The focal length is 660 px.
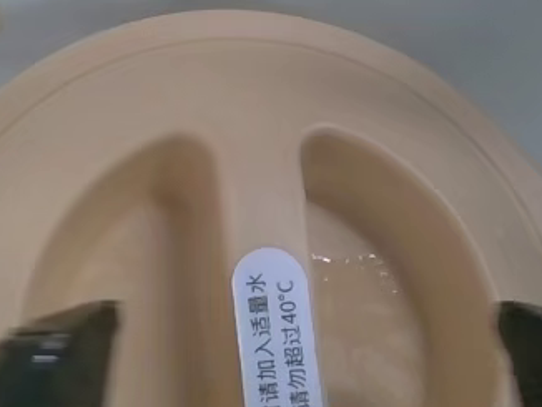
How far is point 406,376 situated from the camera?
11.9 cm

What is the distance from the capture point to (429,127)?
0.130 meters

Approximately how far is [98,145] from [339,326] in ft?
0.180

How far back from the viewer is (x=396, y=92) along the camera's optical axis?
13.2 cm

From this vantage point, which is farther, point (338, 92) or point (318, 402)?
point (338, 92)

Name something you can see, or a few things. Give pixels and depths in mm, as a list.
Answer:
- round cream lid [215,168]: 114 mm

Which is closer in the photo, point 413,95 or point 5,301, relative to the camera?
point 5,301

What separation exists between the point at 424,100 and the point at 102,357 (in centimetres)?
8.0

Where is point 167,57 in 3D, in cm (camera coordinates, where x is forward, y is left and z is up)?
(12.2, 1.9, 2.7)

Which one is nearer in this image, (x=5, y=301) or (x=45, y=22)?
(x=5, y=301)

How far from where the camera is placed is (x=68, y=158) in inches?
4.35

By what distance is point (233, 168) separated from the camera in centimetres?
11.5

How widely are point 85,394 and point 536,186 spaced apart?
94 millimetres

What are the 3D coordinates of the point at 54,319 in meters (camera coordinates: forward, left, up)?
(0.088, 0.030, -0.016)

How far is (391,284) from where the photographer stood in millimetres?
124

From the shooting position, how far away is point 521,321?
96 millimetres

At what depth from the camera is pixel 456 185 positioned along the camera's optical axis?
12.6 centimetres

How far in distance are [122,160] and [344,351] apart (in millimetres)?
53
